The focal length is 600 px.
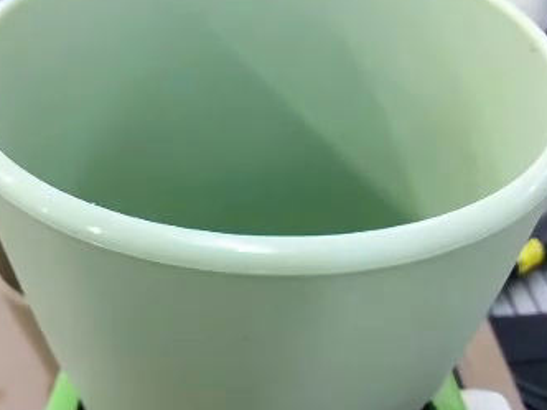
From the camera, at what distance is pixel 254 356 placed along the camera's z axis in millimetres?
64

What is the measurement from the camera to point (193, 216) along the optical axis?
0.14 m

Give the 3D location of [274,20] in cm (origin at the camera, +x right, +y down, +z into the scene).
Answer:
(0.1, -3.7, 11.7)

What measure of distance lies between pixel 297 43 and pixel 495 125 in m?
0.04

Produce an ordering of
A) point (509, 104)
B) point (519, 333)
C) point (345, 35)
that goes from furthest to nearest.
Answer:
point (519, 333)
point (345, 35)
point (509, 104)

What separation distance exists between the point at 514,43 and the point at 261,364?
63 mm

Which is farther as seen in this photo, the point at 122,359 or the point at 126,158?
the point at 126,158

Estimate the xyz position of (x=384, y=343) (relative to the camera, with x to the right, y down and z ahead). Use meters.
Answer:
(0.013, 0.016, 0.066)

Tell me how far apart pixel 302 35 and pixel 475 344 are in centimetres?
36.5

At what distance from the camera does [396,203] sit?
0.423ft

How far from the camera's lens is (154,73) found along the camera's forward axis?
11.6cm

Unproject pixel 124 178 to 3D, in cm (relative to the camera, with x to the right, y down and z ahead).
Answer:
(-3.2, -0.5, 12.5)

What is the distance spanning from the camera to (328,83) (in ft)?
0.41

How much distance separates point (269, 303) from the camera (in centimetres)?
5.7

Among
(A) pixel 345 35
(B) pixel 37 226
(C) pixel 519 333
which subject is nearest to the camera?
(B) pixel 37 226

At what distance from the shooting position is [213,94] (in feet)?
0.41

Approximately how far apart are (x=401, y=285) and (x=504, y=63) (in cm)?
5.1

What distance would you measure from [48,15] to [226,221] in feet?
0.23

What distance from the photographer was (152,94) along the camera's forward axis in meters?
0.12

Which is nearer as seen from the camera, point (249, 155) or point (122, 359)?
point (122, 359)

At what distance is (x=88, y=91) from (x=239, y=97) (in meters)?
0.03

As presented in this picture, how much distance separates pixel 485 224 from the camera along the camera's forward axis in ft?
0.19

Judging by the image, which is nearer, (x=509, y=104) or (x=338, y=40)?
(x=509, y=104)
